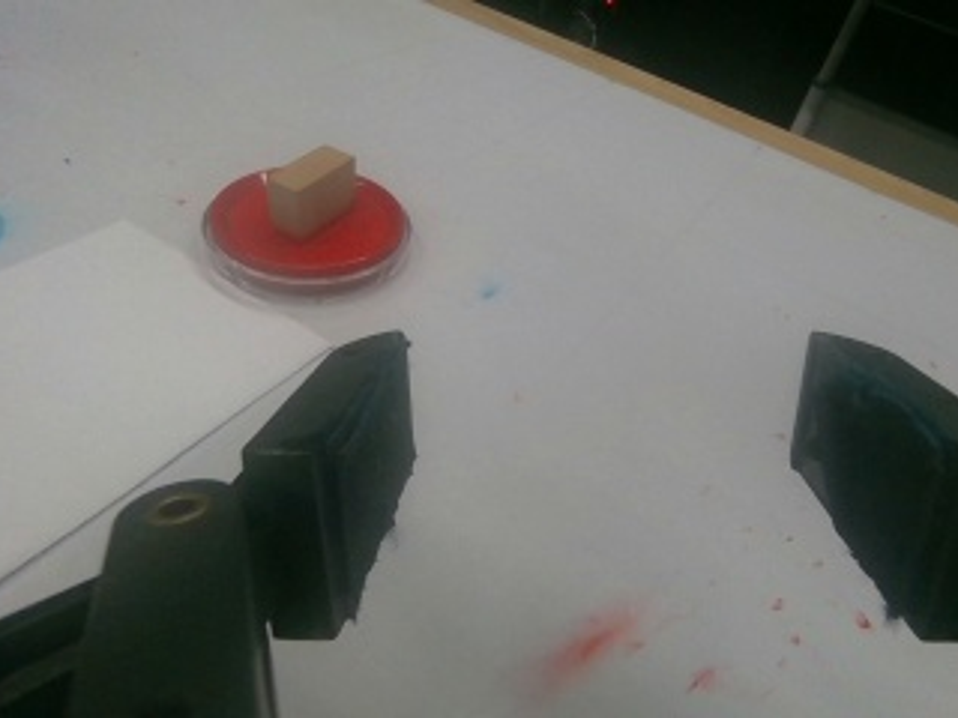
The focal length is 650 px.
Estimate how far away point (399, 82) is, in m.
0.405
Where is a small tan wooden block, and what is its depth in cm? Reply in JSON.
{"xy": [312, 183], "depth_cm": 24.3}
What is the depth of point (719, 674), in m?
0.177
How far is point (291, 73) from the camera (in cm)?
38.4
